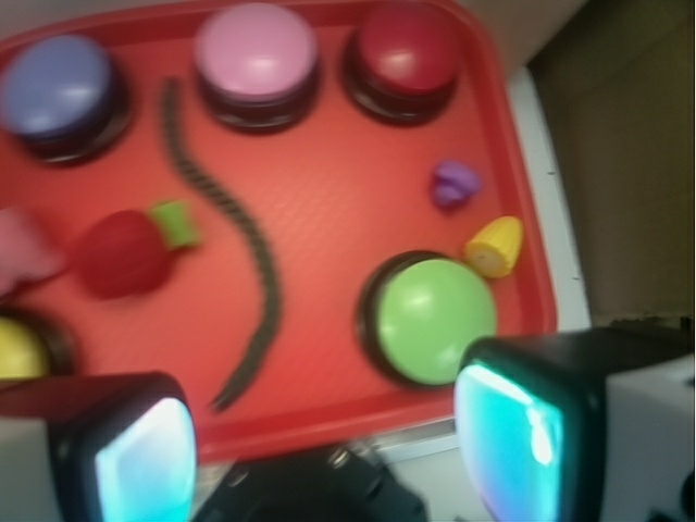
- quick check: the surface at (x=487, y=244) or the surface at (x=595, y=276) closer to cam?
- The surface at (x=487, y=244).
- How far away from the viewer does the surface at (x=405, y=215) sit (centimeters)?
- About 24.9 centimetres.
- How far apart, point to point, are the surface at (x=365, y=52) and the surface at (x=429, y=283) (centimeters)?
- About 15.3 centimetres.
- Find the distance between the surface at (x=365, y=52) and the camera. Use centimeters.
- About 22.7 centimetres.
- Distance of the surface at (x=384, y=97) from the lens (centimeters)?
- About 23.8 centimetres.
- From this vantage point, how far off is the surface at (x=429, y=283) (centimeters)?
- About 20.6 centimetres.
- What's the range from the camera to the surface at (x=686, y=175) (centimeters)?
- About 18.8 centimetres.
